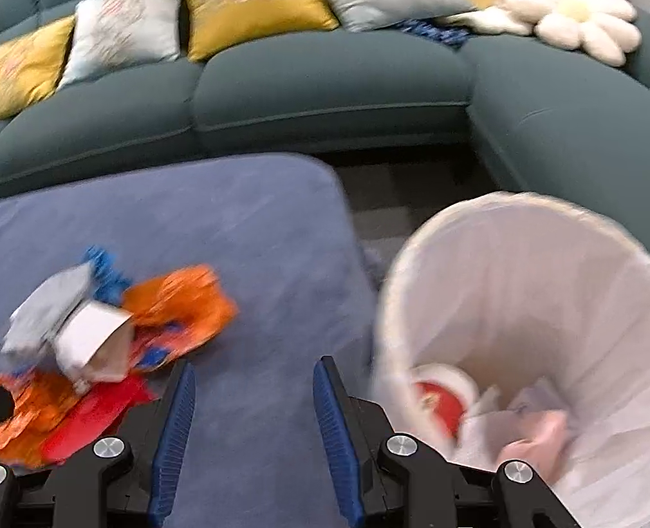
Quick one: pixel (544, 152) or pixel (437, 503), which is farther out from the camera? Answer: Pixel (544, 152)
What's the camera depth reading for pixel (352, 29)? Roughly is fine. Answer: 99 centimetres
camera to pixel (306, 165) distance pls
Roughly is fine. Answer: 48 centimetres
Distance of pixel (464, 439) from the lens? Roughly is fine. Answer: 30 centimetres
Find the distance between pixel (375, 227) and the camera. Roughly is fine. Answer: 105 centimetres
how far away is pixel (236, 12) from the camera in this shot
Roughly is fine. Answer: 98 centimetres
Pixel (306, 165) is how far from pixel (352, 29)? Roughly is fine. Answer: 74 centimetres
